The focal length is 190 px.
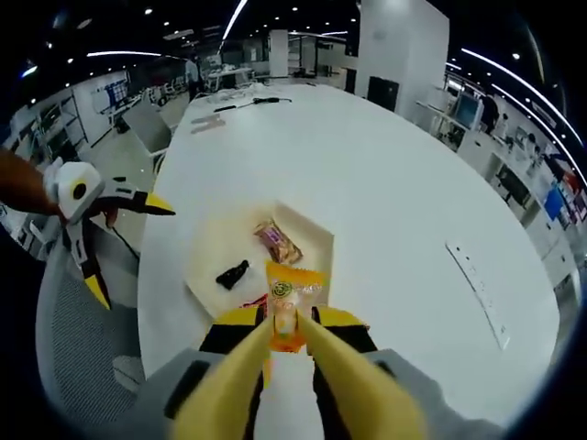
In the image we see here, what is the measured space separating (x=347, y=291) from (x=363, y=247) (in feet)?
0.287

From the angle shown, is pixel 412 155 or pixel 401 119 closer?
pixel 412 155

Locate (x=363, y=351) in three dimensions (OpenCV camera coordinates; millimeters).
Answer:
(30, 52, 61)

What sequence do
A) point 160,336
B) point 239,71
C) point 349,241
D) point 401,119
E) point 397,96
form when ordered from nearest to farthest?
1. point 160,336
2. point 349,241
3. point 401,119
4. point 397,96
5. point 239,71

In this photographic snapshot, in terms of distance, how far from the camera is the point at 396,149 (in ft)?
1.825

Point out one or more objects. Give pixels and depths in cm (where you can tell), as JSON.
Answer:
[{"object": "white tabletop", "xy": [393, 202], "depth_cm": 38.1}, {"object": "snack packet", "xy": [291, 307], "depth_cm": 11.7}, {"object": "grey mesh chair", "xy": [74, 357]}, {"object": "tray", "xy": [205, 262], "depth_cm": 27.0}]

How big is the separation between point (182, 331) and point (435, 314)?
15.03 inches

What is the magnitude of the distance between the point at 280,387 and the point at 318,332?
182 millimetres

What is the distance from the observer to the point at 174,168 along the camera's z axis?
474mm

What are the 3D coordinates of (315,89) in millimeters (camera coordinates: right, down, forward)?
(194, -1006, 1201)

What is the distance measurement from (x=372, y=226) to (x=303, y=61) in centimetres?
682.7

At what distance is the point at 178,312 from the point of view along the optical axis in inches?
8.98

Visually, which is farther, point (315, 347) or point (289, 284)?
point (289, 284)

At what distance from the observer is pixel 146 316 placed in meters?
0.214

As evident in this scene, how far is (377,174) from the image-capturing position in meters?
0.447

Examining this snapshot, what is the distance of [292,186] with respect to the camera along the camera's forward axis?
1.335 ft

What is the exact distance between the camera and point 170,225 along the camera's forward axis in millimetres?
335

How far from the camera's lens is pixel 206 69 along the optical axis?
413.6 cm
